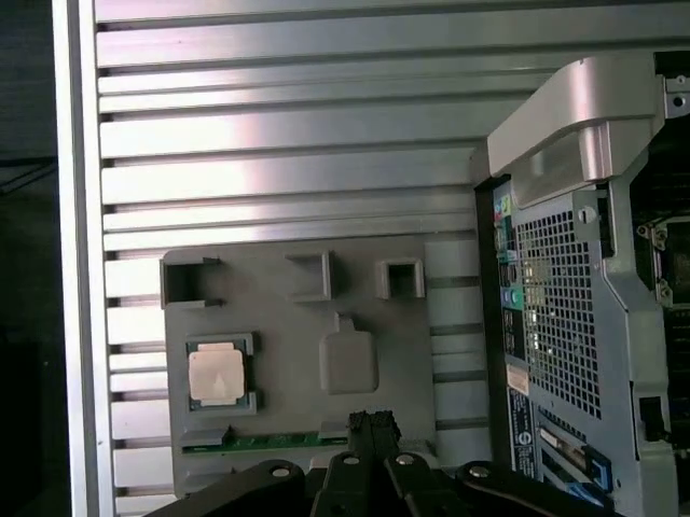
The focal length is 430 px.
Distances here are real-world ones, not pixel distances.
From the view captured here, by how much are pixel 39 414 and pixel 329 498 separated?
55.67 inches

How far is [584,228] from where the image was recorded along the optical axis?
0.682ft

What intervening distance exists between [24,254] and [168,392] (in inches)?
44.73

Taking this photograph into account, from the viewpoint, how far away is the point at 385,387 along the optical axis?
35.3 centimetres

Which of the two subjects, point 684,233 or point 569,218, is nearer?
point 569,218

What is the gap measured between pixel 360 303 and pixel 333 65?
0.676 ft

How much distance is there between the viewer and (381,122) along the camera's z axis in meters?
0.366

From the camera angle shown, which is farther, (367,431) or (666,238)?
(666,238)

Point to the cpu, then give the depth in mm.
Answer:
(217, 375), 337 mm

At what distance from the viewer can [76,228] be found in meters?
0.362

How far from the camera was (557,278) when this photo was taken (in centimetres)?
25.2

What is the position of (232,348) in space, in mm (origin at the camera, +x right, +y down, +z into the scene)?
(-88, 68, 340)

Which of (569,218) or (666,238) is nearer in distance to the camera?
(569,218)

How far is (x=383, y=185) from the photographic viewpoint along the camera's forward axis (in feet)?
1.196

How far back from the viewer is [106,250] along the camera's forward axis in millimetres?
363

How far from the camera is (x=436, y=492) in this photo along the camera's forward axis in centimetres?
9.6

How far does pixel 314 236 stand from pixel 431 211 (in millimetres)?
102

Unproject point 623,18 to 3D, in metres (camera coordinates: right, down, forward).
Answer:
(0.246, -0.214, 0.370)
